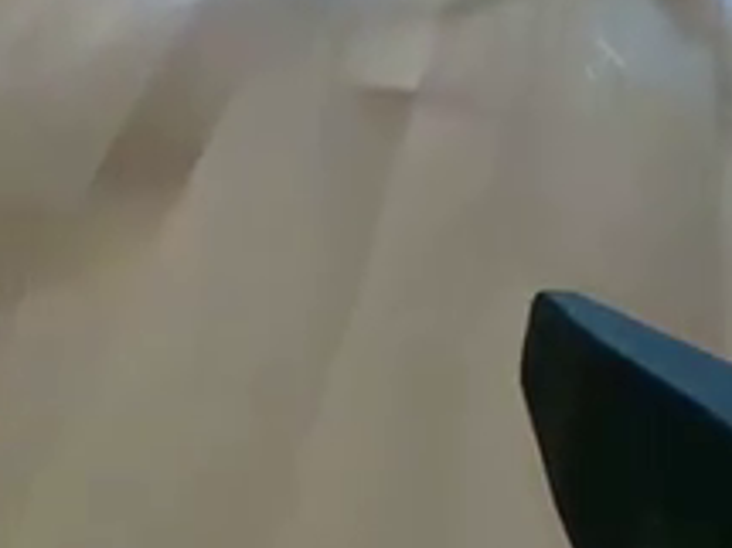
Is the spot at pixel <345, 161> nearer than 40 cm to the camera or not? No.
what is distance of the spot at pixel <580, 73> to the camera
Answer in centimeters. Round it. I'd estimate 59 cm.
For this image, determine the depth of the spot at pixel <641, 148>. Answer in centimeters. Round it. That's 55 cm.
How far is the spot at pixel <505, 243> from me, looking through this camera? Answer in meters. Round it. I'd estimate 0.50 m.
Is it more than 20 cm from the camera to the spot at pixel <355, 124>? Yes.
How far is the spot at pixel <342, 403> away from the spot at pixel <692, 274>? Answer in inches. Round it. Best guess: 6 in.
